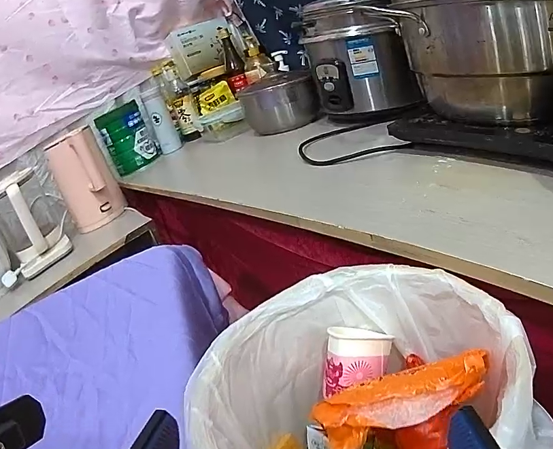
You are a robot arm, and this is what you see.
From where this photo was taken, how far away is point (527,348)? 9.5 in
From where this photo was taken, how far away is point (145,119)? 43.2 in
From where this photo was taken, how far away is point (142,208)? 42.8 in
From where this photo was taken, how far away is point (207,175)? 31.5 in
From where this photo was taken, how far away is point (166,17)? 47.0 in
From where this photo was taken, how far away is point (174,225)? 41.7 in
